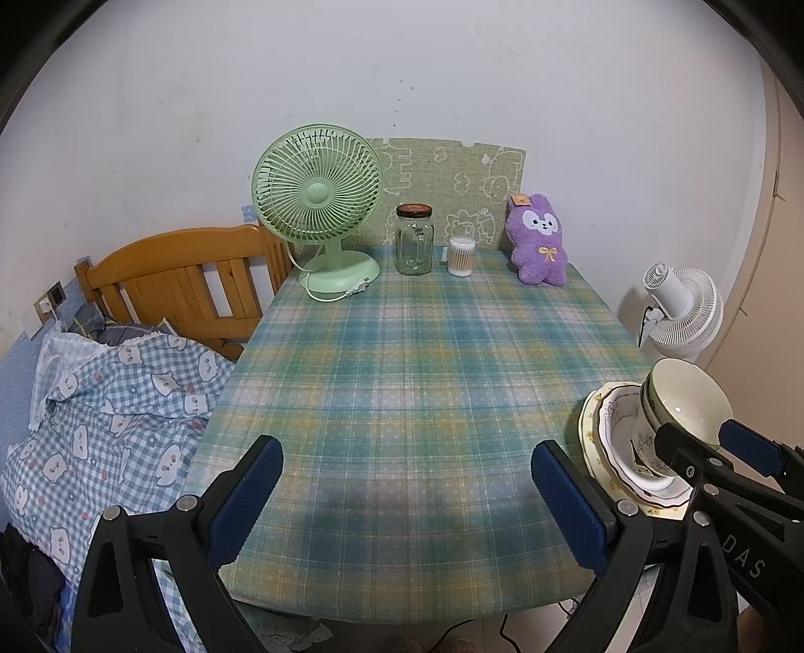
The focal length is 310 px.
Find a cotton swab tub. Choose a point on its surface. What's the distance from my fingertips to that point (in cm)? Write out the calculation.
Where the fingertips would meet: at (404, 430), depth ~ 13.1 cm
Cotton swab tub: at (462, 255), depth ~ 61.0 cm
Ahead = object depth - fingertip depth = 61.0 - 13.1 = 47.9 cm
Right of the fingertips ~ 11.8 cm
Down from the fingertips ~ -23.0 cm
Total distance = sqrt(ahead**2 + right**2 + down**2) = sqrt(47.9**2 + 11.8**2 + (-23.0)**2) = 54.4 cm
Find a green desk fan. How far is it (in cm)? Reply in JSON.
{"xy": [317, 201], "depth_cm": 42.8}
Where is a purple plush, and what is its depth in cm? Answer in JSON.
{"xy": [541, 240], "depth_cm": 59.2}
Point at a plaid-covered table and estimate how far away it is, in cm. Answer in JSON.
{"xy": [403, 376], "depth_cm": 41.8}
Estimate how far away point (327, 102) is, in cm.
49.7
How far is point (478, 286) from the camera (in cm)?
61.1
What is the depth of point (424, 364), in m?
0.437
